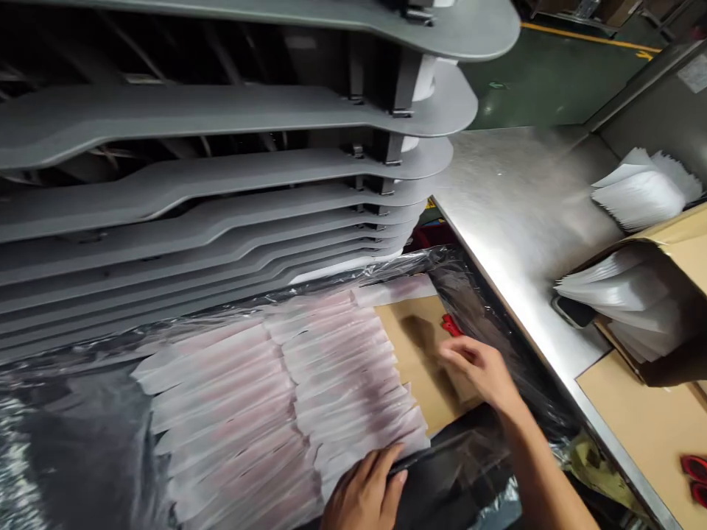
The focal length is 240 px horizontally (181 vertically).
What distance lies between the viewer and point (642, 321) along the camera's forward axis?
0.207m

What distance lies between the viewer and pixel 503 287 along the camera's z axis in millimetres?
316

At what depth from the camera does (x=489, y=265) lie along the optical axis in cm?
32.9

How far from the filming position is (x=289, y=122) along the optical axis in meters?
0.141

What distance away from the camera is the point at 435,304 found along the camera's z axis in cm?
59.3

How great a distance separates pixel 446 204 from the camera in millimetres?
371

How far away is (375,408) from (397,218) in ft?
1.619

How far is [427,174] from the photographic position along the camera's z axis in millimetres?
174

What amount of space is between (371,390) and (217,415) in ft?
0.843

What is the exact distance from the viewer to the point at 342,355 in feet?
1.776

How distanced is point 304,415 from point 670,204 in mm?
856

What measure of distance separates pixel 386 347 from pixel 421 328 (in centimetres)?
10.1

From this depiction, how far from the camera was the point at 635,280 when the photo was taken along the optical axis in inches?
8.31

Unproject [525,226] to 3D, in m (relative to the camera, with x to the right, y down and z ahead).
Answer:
(0.288, -0.089, 0.345)

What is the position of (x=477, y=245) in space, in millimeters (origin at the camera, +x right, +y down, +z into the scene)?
(189, -40, 343)

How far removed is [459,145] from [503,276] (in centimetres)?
34.6

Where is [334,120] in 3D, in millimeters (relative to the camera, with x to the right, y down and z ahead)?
(-9, -98, 135)
